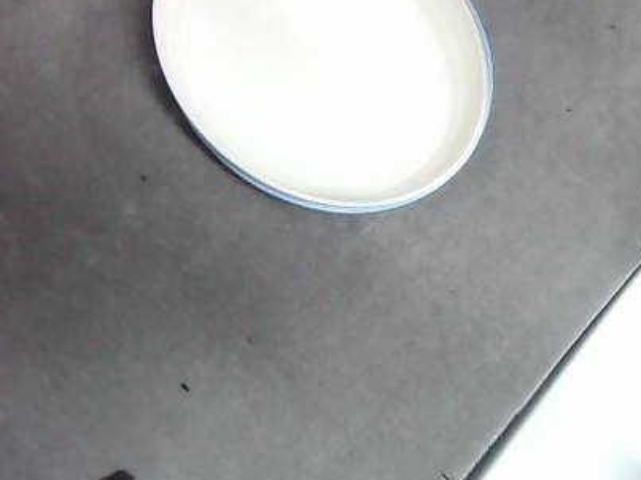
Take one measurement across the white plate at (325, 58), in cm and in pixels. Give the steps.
Real span ~ 20.0 cm
Opposite edges: (164, 71), (492, 71)
Span in the image = 492 - 164 = 328 px
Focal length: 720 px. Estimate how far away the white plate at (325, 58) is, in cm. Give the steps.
Depth = focal length * real span / span in the image = 720 * 20.0 / 328 = 43.9 cm
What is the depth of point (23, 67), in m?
0.409
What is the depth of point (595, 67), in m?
0.521
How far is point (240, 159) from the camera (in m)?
0.426
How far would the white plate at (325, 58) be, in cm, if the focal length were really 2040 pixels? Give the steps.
Depth = focal length * real span / span in the image = 2040 * 20.0 / 328 = 124.4 cm
